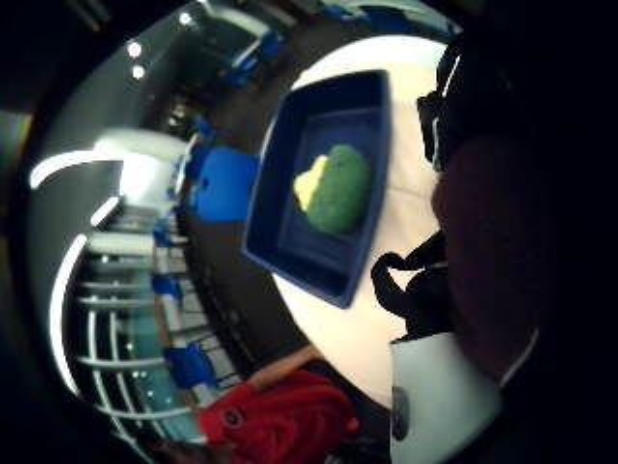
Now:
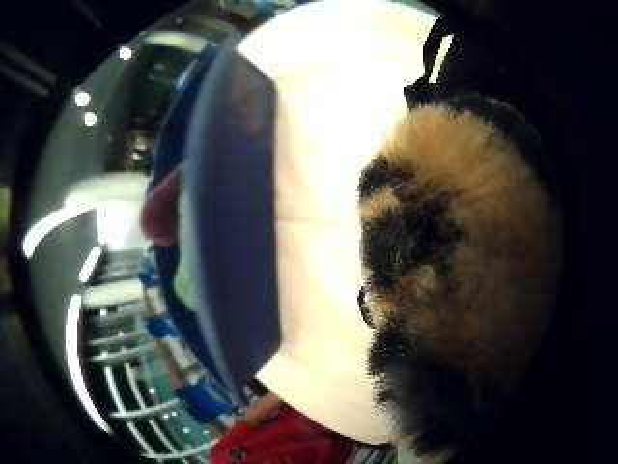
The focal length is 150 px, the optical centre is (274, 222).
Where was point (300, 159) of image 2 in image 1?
[394, 153]
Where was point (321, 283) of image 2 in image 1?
[397, 218]
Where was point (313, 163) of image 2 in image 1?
[401, 157]
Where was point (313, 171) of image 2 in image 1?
[401, 160]
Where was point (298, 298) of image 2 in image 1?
[380, 229]
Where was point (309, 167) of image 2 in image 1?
[399, 158]
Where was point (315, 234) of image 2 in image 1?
[398, 191]
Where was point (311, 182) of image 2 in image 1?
[399, 166]
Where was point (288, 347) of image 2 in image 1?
hidden
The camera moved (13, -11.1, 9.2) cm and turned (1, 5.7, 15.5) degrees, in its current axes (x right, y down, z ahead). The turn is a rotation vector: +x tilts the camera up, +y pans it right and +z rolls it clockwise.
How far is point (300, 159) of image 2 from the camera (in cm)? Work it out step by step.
Same point in image 1: (394, 153)
Lens distortion: too large to triangulate
Depth ~ 14.1 cm
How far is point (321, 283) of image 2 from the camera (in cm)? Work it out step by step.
Same point in image 1: (397, 218)
Lens distortion: too large to triangulate
Depth ~ 13.1 cm
